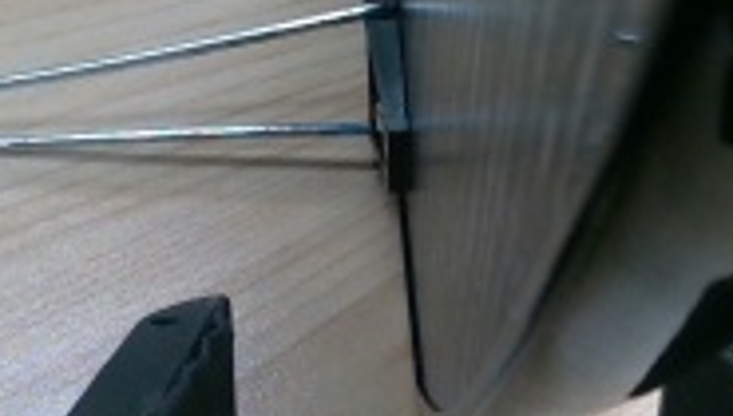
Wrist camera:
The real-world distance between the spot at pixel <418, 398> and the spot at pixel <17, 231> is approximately 6.9 cm.
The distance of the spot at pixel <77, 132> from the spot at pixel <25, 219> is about 2.2 cm.
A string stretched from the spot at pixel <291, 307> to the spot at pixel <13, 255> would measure 4.4 cm.
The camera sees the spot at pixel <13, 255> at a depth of 13.5 cm.
